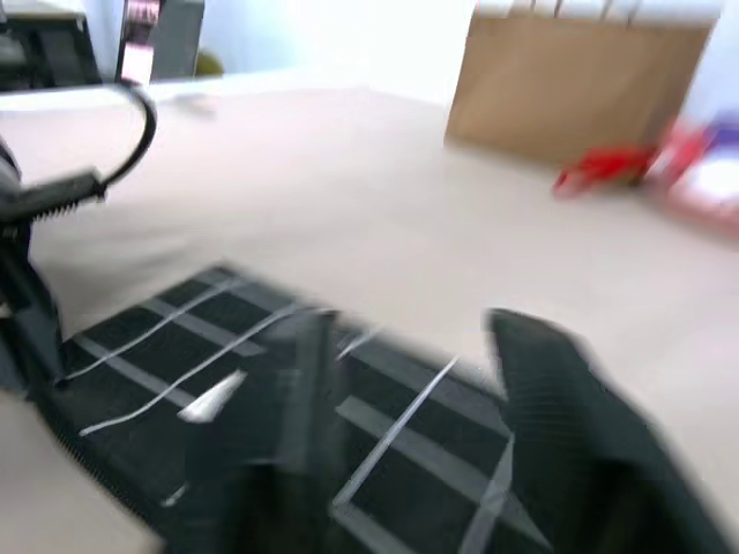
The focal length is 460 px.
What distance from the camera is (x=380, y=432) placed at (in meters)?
0.168

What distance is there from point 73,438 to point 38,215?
0.315 ft

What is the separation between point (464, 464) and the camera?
0.518 ft

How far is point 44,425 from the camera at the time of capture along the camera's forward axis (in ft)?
0.556

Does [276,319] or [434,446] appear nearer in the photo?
[434,446]

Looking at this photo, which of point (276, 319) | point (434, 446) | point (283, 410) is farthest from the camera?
point (276, 319)

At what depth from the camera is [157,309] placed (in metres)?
0.224

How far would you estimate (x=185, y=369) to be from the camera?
19.0 centimetres

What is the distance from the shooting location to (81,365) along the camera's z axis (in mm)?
190

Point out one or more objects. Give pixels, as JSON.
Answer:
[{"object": "brown paper bag", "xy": [572, 85]}, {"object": "grid pouch", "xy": [266, 391]}]

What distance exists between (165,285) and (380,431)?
0.478ft

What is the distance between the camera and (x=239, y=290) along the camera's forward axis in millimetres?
246

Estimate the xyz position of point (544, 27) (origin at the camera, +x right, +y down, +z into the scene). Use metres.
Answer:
(0.182, -0.255, 0.461)

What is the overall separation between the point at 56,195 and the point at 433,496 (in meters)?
0.198

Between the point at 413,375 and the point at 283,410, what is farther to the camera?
the point at 413,375

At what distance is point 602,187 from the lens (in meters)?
0.443

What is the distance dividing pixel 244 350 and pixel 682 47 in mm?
468

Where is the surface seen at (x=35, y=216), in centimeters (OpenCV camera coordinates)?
(-14.1, -2.6, 19.2)
